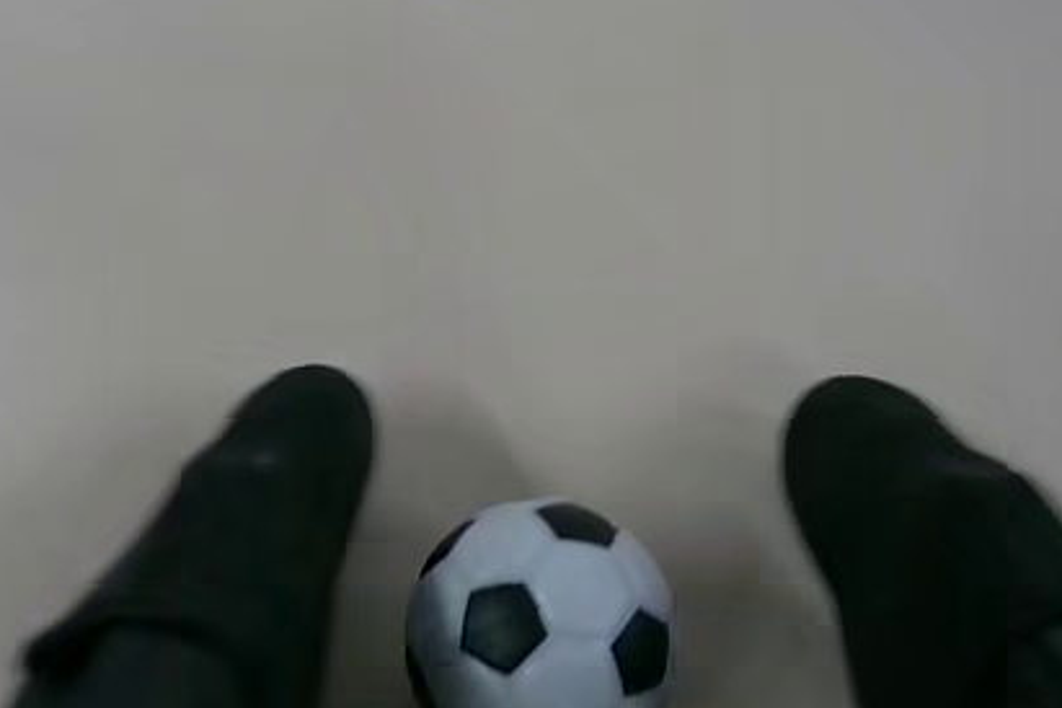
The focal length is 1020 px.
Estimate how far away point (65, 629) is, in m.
0.065
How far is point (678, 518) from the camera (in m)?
0.100
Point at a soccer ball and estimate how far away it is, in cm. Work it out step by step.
Position in the image: (536, 642)
Endpoints: (406, 639), (670, 639)
Apparent span = 670 - 406 = 264 px
Physical span ≈ 2.3 cm
Distance from the camera = focal length * physical span / apparent span = 1020 * 2.3 / 264 = 8.9 cm
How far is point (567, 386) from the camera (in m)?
0.112
